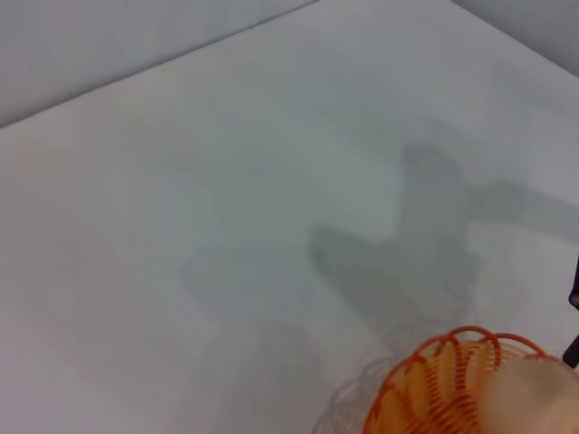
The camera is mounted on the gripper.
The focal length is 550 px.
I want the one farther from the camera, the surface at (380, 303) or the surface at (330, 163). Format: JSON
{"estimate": "surface at (330, 163)"}
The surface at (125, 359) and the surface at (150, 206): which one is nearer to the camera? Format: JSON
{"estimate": "surface at (125, 359)"}
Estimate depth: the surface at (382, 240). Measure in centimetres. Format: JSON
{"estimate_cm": 44.8}
